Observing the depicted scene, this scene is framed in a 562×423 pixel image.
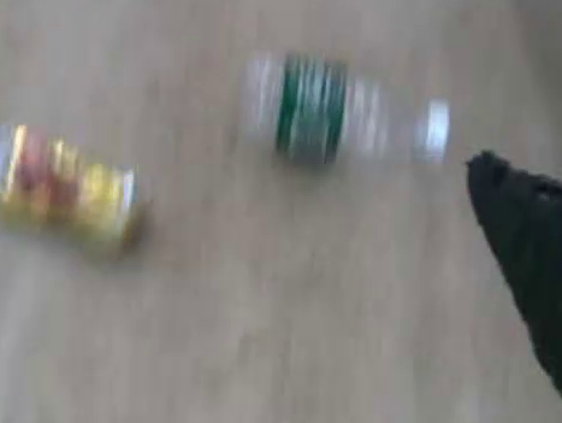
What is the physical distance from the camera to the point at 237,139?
55.8 cm

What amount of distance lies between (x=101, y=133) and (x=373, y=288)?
282 mm

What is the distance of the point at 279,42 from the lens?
62.5 centimetres

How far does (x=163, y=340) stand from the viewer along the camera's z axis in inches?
17.89

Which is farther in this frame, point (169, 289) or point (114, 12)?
point (114, 12)

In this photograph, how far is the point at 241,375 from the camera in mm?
442

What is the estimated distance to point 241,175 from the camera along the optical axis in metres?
0.54

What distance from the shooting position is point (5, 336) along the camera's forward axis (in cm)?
45.2

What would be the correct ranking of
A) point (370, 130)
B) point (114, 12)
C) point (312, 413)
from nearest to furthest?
point (312, 413) < point (370, 130) < point (114, 12)

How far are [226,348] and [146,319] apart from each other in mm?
68

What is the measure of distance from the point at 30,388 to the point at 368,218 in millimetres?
293

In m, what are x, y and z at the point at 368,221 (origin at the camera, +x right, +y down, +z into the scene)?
(0.071, 0.005, 0.511)

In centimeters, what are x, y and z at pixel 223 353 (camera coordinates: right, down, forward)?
(-4.5, 8.1, 45.0)

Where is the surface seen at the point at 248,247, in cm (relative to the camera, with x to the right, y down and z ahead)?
(-2.9, 2.3, 49.8)

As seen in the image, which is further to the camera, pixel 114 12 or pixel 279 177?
pixel 114 12

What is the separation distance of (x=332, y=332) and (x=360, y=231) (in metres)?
0.08

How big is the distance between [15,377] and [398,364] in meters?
0.29

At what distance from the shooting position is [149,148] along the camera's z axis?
0.55 meters

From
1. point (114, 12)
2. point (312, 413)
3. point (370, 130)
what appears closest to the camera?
point (312, 413)

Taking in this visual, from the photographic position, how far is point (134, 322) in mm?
462

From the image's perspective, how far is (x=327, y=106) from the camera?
0.50 m

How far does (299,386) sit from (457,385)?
0.11 m

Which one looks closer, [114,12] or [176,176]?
[176,176]
